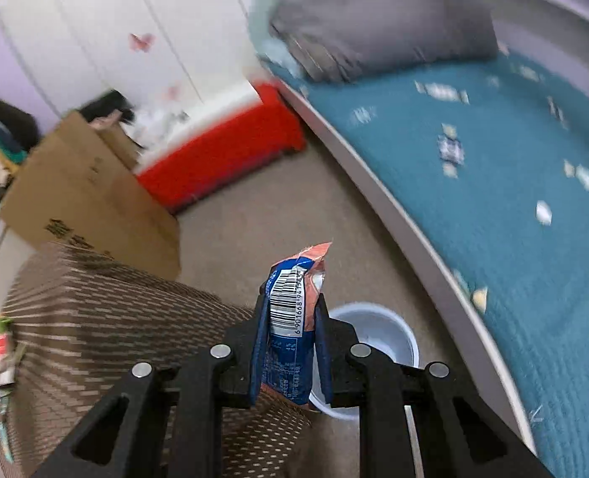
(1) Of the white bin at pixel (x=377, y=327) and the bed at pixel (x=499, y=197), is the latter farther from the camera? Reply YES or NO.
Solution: NO
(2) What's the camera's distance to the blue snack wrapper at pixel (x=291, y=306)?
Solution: 4.2 in from the camera.
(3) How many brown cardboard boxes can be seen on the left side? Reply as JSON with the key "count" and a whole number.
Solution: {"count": 1}
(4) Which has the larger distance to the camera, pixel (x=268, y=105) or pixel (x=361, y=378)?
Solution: My answer is pixel (x=268, y=105).
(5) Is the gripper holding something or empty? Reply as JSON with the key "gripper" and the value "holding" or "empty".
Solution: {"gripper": "holding"}
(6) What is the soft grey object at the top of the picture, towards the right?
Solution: A pillow or cushion
